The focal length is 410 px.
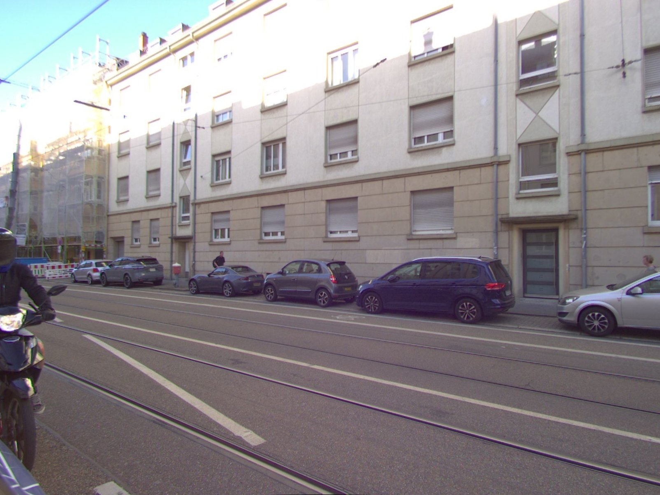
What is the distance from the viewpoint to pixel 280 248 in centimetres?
1986

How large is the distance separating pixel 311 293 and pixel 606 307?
806 centimetres

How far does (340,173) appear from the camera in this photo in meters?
17.7

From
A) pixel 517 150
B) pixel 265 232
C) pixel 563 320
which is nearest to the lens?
pixel 563 320

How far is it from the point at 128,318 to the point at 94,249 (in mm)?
23506

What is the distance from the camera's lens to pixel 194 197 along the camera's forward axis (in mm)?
24078

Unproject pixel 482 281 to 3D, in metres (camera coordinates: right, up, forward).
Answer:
(3.75, -0.82, 10.21)

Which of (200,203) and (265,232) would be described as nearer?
(265,232)

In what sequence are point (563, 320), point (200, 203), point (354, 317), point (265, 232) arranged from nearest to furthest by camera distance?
1. point (563, 320)
2. point (354, 317)
3. point (265, 232)
4. point (200, 203)

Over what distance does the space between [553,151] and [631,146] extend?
12.6ft

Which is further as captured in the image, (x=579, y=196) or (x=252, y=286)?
(x=252, y=286)

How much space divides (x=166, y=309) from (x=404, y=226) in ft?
29.4

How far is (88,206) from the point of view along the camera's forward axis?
30.3m

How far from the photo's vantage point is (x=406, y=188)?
623 inches

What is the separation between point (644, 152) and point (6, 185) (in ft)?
165

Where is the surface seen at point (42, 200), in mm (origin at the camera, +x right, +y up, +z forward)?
(-27902, 4411, 39428)

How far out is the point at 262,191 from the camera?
808 inches

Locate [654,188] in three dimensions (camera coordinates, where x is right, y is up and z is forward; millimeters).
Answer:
(9064, 1593, 11650)

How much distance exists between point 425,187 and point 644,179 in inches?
254

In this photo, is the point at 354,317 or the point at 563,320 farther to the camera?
the point at 354,317

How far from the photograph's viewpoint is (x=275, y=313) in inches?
457

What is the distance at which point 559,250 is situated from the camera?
13095 millimetres

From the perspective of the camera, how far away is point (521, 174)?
13.5m
